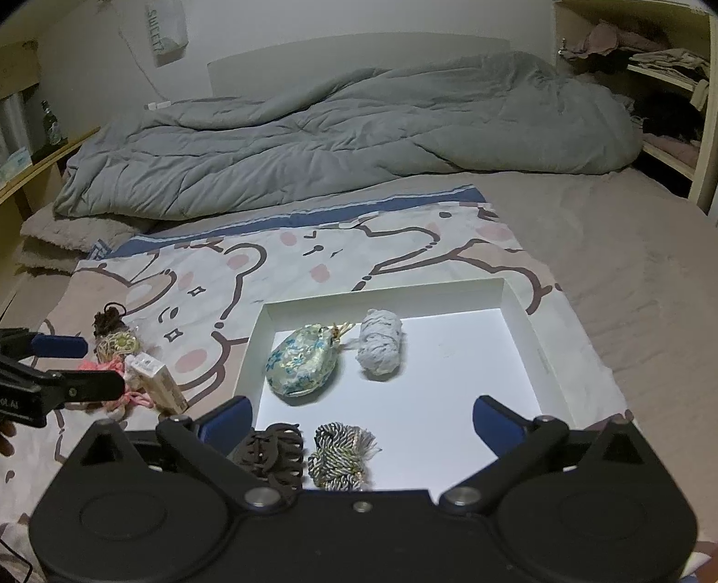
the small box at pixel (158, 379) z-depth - 324 mm
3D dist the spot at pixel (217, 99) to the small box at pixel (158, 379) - 1138 mm
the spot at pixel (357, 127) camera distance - 826 mm
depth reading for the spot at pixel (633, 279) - 458 mm
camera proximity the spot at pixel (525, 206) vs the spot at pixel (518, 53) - the spot at pixel (525, 206)
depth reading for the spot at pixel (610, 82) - 841 mm
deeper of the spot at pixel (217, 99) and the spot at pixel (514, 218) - the spot at pixel (217, 99)
